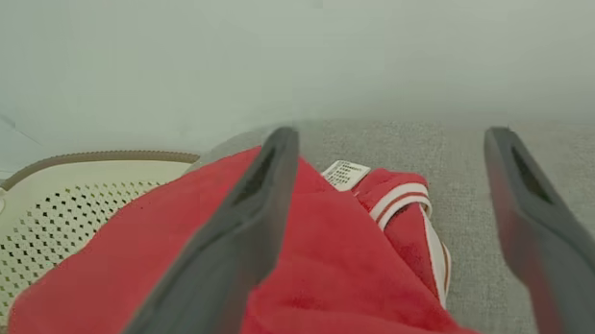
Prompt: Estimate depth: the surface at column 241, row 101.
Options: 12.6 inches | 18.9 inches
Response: 18.9 inches

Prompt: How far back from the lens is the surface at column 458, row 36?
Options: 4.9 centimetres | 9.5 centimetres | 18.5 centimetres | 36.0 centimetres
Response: 36.0 centimetres

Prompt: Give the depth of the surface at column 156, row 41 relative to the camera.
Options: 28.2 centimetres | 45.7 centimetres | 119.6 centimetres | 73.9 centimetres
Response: 45.7 centimetres

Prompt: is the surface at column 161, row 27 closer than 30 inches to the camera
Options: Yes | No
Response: Yes

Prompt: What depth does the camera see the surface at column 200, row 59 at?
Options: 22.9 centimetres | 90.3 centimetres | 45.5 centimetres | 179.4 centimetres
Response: 45.5 centimetres

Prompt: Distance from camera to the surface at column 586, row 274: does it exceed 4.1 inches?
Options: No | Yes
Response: No

